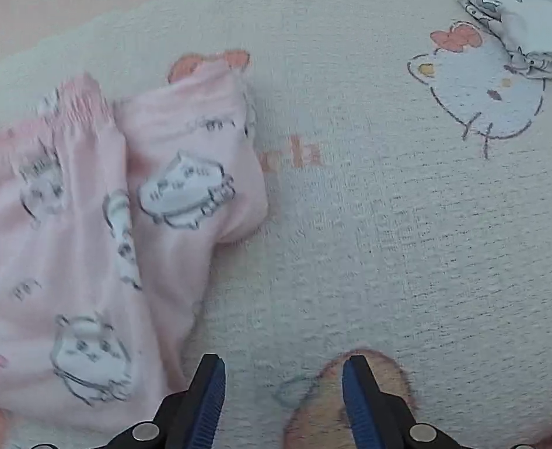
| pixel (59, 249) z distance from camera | 16.2 cm. |
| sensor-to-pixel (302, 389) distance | 15.8 cm. |
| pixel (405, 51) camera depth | 26.2 cm. |
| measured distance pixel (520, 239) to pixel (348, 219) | 10.9 cm. |
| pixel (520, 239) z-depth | 18.1 cm. |
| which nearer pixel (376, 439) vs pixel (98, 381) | Pixel (376, 439). |
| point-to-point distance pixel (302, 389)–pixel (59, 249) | 14.2 cm. |
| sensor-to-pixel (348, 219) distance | 19.7 cm. |
